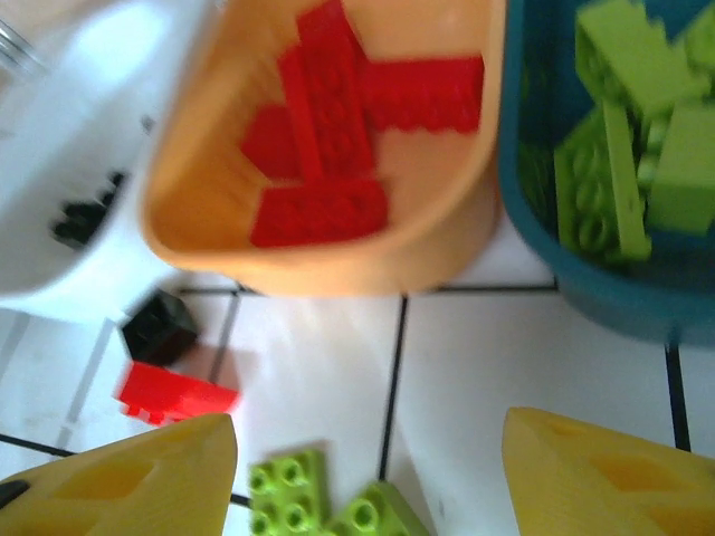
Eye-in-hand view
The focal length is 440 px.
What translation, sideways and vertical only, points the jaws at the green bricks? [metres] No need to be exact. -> Left: 0.01 m and down: 0.09 m
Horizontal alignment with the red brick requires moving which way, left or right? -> Left
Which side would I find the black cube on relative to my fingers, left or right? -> Left
